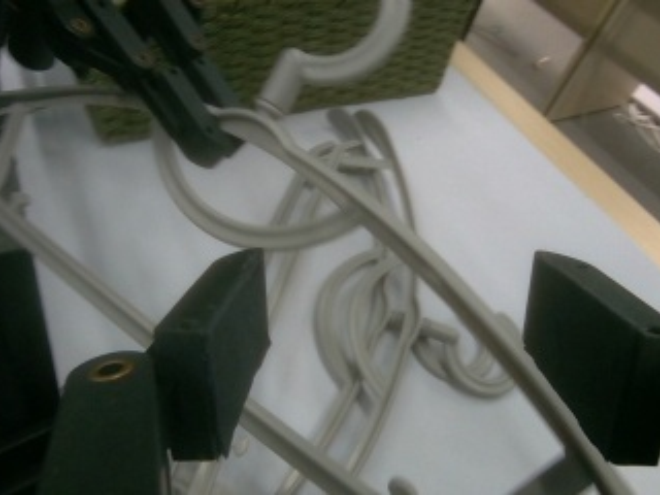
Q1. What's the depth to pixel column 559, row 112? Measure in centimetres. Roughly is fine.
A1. That's 177cm.

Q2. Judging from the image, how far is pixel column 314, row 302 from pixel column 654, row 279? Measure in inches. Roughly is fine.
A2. That's roughly 13in.

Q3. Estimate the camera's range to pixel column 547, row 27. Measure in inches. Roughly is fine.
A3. It's roughly 90in from the lens.

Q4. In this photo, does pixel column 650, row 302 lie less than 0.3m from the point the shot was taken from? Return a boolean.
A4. false

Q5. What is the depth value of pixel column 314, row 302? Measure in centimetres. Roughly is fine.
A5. Looks like 33cm.

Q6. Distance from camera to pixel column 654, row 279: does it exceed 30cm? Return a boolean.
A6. true

